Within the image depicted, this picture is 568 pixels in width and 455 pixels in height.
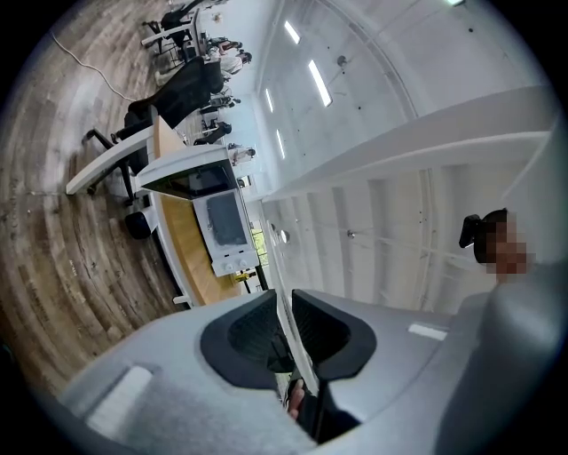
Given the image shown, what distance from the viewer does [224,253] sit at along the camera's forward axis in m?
0.67

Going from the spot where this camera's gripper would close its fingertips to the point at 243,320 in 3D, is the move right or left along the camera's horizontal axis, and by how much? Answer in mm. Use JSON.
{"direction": "left", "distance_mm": 31}

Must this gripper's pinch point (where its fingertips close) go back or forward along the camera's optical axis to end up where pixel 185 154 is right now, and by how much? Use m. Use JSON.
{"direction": "forward", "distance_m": 0.124}

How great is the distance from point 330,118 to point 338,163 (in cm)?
252.7

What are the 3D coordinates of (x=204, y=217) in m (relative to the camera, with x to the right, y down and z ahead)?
(-0.391, -0.036, 0.606)

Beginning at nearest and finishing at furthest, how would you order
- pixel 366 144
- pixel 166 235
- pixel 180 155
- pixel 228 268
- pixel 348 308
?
pixel 348 308 < pixel 180 155 < pixel 166 235 < pixel 228 268 < pixel 366 144

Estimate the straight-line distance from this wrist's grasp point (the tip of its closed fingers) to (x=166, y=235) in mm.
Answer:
508

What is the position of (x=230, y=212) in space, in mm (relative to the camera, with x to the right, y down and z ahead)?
(-267, -59, 642)

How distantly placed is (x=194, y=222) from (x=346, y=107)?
11.938 feet

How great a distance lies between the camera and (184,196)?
494mm

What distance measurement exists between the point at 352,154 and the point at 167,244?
160.1 cm

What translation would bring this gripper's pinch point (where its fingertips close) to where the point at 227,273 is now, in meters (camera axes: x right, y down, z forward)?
(-0.305, 0.206, 0.546)

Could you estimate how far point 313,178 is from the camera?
2.08 meters

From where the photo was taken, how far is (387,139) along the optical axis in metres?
0.79

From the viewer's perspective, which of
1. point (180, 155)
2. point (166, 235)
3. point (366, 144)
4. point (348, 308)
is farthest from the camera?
point (366, 144)

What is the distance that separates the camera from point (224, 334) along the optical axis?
5.1cm

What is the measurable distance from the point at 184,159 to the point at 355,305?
1.199ft

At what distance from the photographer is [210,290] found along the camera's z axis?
54.0 cm

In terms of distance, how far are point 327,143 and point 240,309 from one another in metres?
4.21

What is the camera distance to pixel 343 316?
0.201 ft

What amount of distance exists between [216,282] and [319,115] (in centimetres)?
444.0

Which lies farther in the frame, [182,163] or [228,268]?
[228,268]

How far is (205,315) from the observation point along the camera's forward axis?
6.1cm

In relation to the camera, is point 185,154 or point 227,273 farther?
point 227,273

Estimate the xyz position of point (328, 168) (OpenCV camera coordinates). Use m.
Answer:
(0.600, -0.745, 1.646)

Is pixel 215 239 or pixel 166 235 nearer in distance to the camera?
pixel 166 235

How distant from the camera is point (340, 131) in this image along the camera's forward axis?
2.75 metres
